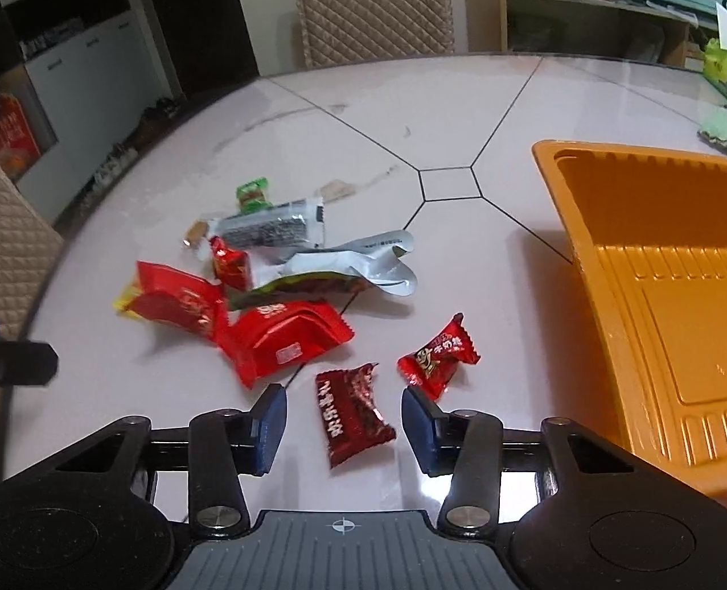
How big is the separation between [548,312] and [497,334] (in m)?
0.036

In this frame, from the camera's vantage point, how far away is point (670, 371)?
0.189 m

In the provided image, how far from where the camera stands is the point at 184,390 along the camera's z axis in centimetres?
22.9

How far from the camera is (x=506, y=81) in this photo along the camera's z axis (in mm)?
481

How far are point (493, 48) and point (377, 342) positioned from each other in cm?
107.2

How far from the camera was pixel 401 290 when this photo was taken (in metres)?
0.235

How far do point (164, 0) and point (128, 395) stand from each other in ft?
10.617

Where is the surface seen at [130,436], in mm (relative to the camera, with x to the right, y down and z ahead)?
(-48, 30, 76)

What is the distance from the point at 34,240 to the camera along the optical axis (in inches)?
28.41

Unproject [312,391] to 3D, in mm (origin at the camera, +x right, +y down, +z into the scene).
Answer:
(-26, 51, 219)

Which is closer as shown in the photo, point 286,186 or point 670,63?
point 286,186

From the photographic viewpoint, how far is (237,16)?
236.1 centimetres

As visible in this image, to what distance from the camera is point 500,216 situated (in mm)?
296

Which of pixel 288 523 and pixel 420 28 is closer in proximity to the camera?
pixel 288 523

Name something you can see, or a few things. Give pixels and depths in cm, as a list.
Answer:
- small red candy (438, 360): 20.3 cm
- empty orange tray (572, 218): 18.4 cm
- dark red candy (353, 420): 18.9 cm

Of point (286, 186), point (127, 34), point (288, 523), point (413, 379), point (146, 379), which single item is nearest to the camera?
point (288, 523)

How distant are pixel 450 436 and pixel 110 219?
412mm

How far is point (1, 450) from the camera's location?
0.203m
